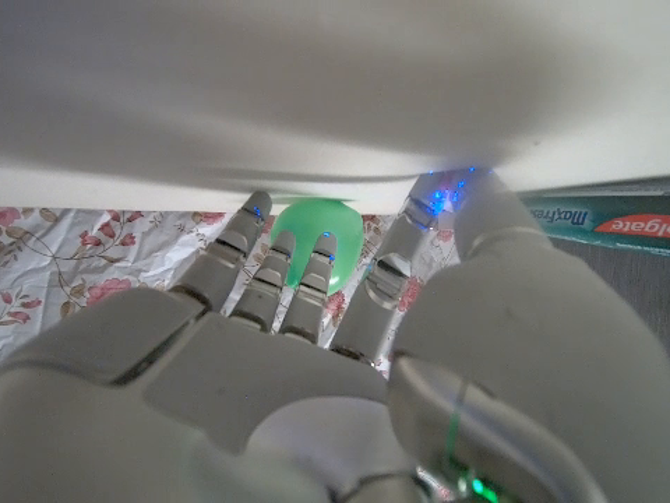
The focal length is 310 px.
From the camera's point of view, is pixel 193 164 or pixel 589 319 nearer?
pixel 589 319

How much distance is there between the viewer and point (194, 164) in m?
0.11

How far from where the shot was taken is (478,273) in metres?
0.06

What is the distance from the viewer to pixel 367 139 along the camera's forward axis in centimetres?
8.4

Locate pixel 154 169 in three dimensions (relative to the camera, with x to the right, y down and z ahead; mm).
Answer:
(-69, -29, 117)

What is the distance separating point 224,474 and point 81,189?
181 millimetres

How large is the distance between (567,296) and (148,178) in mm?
151

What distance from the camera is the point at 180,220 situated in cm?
53.2

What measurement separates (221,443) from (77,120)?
68 mm

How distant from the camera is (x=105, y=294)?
1.586 feet

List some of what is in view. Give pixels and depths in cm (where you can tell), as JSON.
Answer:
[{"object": "mat", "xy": [50, 268], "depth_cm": 45.2}, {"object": "green pin", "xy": [316, 229]}]

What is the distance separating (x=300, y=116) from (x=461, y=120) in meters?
0.04

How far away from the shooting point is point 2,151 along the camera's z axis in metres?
0.09

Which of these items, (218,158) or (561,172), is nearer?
(218,158)

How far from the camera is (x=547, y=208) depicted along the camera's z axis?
0.20 m

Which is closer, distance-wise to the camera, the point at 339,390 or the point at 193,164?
the point at 339,390

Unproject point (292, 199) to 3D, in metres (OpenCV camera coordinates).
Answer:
(-0.031, -0.035, 0.226)

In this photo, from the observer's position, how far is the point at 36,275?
44.4 cm
